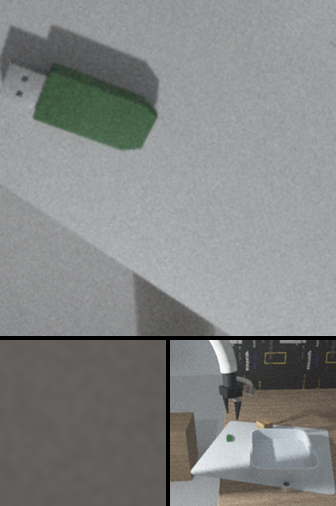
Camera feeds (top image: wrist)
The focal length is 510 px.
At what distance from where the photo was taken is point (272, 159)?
0.598 feet

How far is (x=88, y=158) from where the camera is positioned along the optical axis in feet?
0.571

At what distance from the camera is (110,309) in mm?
1327

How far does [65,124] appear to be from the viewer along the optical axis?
158mm

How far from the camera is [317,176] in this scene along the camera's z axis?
0.188 m
